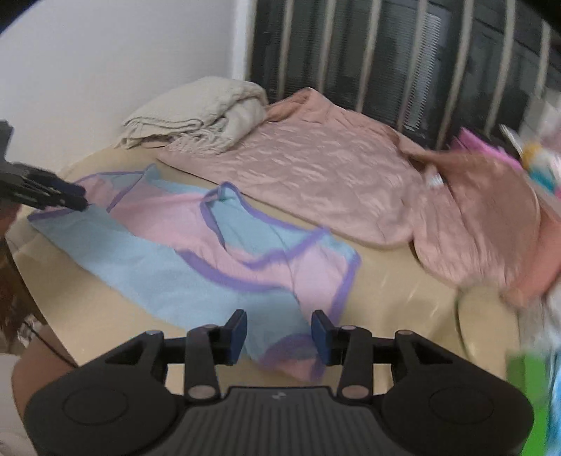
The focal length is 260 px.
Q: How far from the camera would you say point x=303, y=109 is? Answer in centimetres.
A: 70.7 cm.
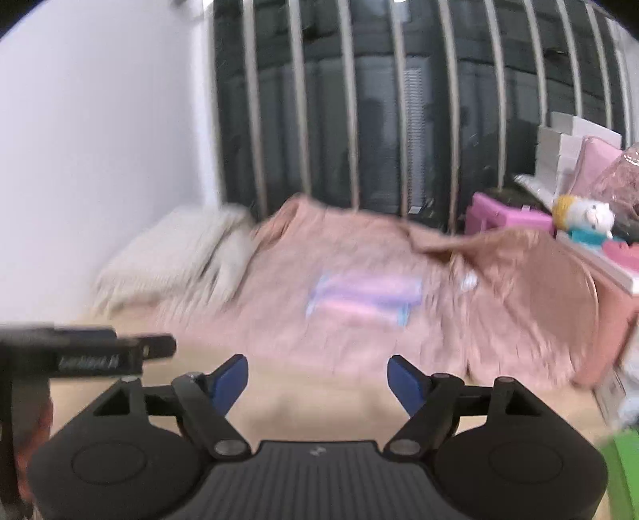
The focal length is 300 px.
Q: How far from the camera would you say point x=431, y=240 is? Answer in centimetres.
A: 60.5 cm.
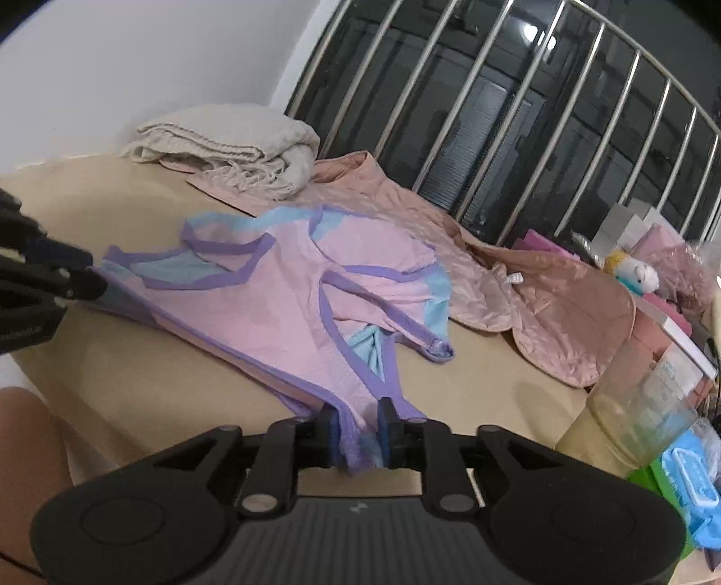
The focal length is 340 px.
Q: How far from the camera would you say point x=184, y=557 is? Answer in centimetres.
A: 3.8 cm.
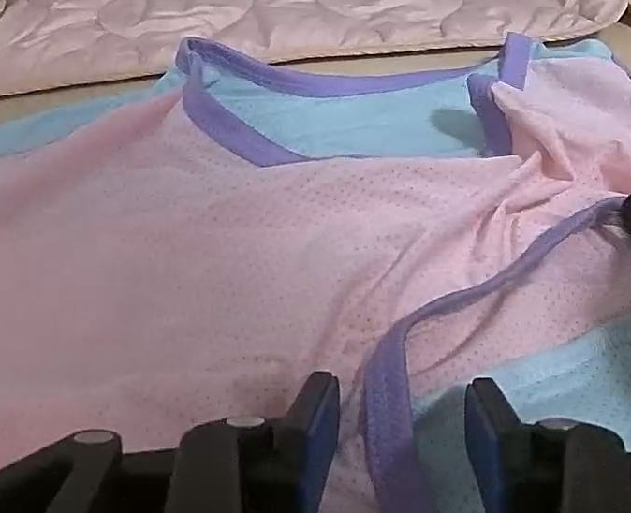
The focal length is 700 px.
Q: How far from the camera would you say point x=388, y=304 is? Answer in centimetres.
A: 19.9 cm.
